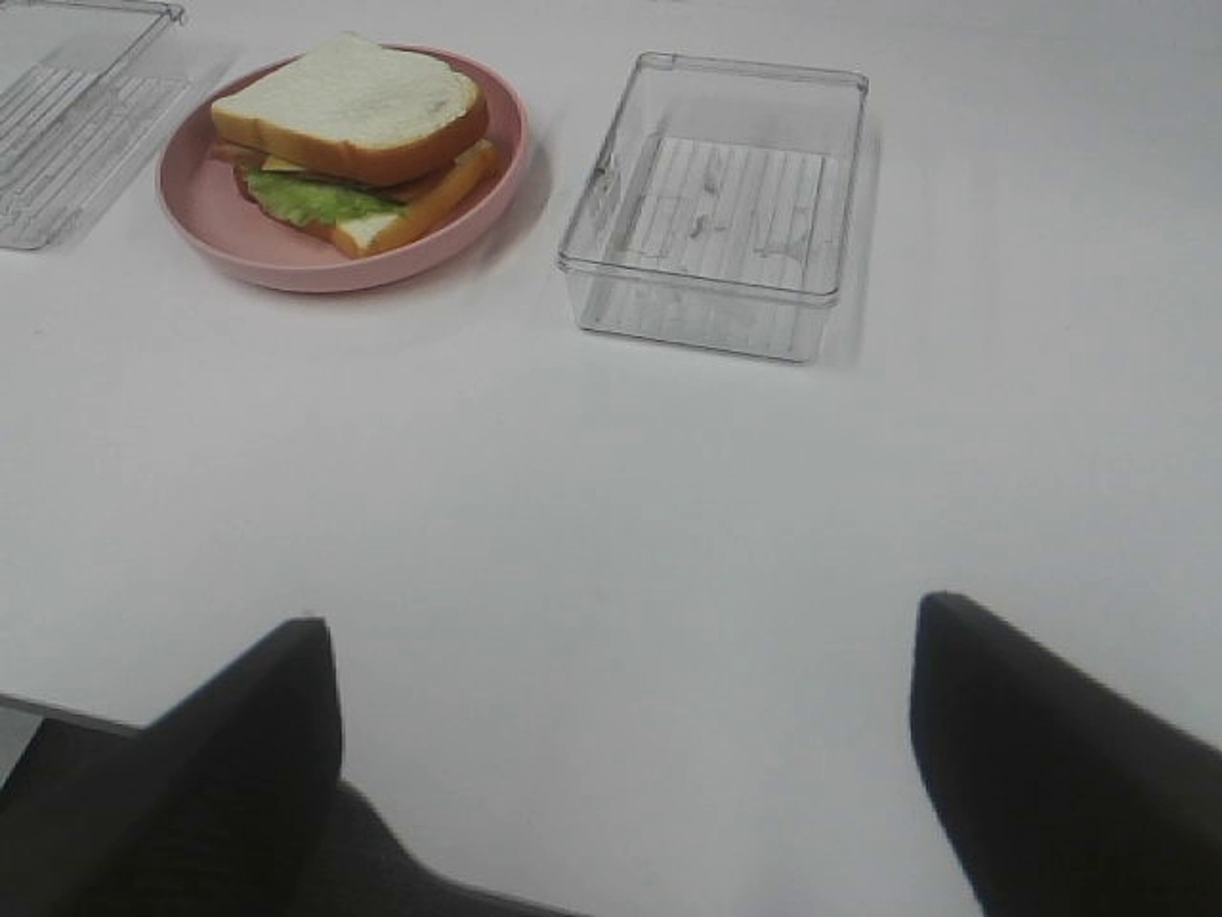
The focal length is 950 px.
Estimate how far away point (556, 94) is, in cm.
61.8
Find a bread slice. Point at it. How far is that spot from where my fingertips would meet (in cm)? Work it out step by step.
Where the fingertips would meet: at (612, 671), depth: about 12.0 cm
Bread slice: at (367, 113), depth: about 51.0 cm
Forward = object depth - fingertip depth = 51.0 - 12.0 = 39.0 cm
Right of the fingertips: about -12.9 cm
Down from the fingertips: about -19.6 cm
Straight-line distance = sqrt(forward^2 + right^2 + down^2) = sqrt(39.0^2 + (-12.9)^2 + (-19.6)^2) = 45.5 cm
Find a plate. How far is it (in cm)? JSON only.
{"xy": [249, 247], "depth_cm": 52.1}
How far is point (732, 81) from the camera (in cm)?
55.5
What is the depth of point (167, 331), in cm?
49.2
